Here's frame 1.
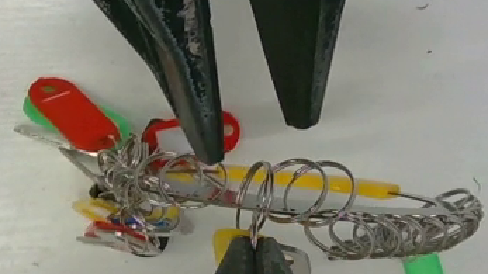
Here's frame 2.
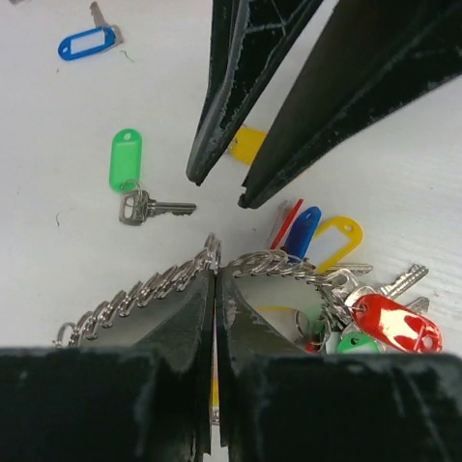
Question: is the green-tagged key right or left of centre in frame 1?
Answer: right

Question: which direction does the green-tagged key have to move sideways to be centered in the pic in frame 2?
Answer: right

